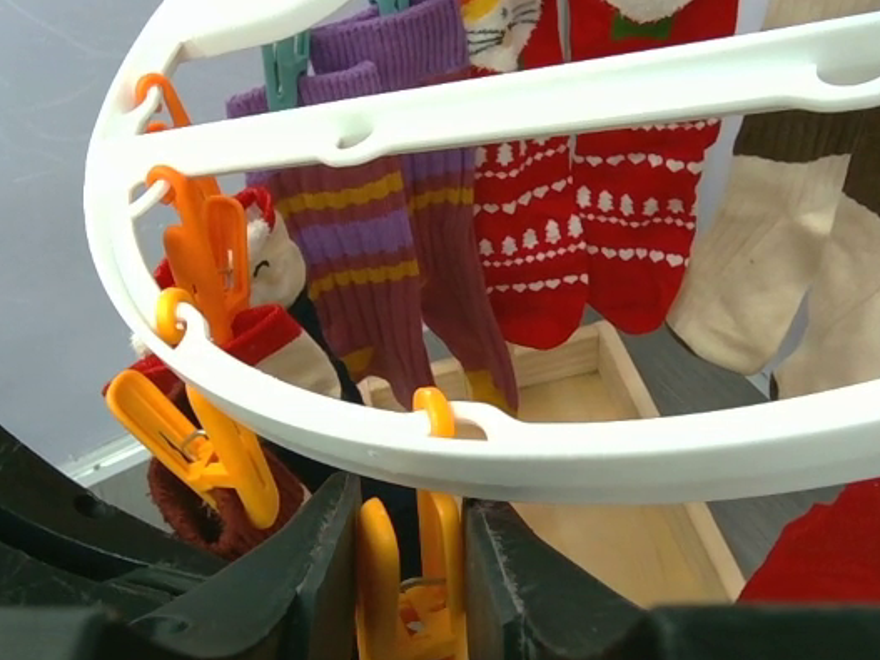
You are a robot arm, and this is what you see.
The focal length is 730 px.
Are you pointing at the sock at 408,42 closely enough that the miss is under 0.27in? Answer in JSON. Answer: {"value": false}
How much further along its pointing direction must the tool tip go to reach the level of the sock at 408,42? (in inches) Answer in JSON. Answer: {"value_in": 6.7}
